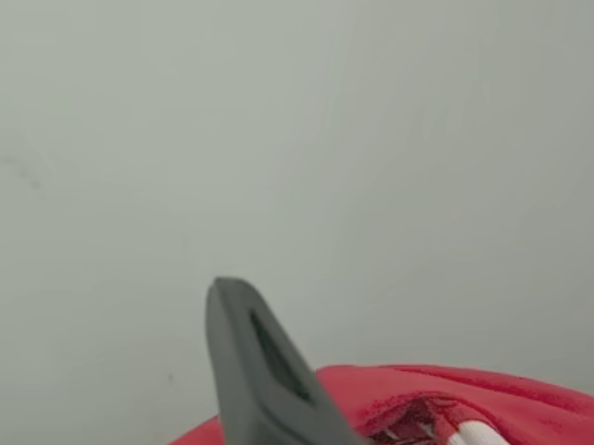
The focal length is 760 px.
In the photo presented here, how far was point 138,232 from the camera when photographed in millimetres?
571

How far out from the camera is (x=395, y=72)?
61.4 centimetres

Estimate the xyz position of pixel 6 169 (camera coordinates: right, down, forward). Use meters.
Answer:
(-0.207, -0.040, 0.514)

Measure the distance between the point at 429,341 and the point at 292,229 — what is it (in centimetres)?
17.6

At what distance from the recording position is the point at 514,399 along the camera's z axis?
27.3cm

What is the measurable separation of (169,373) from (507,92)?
345 mm

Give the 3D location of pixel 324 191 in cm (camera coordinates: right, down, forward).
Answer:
(1.7, -2.5, 62.3)

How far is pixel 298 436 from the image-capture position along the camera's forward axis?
0.084 meters

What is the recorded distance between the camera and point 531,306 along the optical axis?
29.10 inches

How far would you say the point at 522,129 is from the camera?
2.207 ft

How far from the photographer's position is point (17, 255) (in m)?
0.537

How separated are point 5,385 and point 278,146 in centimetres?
28.7

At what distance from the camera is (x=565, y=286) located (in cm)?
74.4

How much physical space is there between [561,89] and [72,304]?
41.9 centimetres

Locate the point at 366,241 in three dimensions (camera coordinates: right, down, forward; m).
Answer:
(0.051, 0.016, 0.654)

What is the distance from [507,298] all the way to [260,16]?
339 mm

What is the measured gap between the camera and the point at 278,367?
0.097 metres
